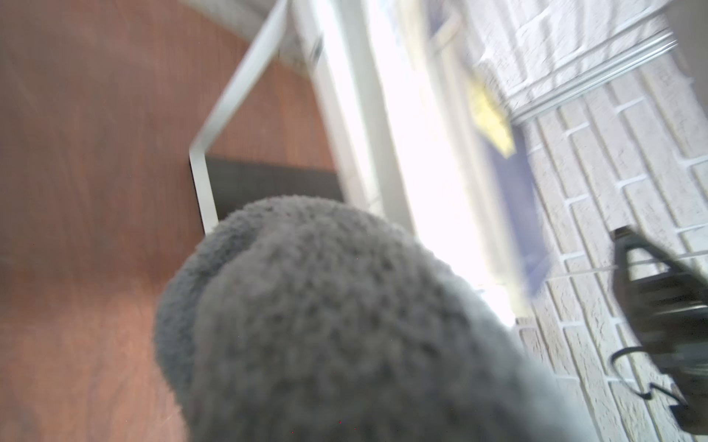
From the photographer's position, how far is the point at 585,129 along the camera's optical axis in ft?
1.906

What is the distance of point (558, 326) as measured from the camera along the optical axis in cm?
60.3

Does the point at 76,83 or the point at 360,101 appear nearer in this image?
the point at 360,101

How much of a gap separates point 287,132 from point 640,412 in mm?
862

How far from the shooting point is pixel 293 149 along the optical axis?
1.004 ft

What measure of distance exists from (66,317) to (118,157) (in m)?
0.104

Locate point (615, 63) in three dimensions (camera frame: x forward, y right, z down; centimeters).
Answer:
(52.9, 57.1, -32.7)

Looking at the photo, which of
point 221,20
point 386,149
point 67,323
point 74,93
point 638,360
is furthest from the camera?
point 638,360

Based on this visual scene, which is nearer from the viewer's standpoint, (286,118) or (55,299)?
(55,299)

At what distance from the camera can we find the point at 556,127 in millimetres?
616

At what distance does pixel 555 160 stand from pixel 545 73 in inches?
8.50

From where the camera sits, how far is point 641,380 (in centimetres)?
52.6

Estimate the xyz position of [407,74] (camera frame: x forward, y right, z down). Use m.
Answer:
(0.103, 0.025, -0.059)

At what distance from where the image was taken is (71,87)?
0.173 meters

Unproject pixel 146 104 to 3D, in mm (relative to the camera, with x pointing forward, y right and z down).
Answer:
(204, -167, -95)

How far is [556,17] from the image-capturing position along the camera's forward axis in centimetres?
40.5

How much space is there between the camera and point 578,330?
0.578m

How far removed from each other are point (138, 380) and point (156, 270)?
66mm

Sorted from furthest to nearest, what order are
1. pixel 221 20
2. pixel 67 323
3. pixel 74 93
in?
pixel 221 20 → pixel 74 93 → pixel 67 323

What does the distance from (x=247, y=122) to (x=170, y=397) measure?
0.236 meters

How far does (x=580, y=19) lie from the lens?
413mm

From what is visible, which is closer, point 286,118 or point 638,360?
point 286,118
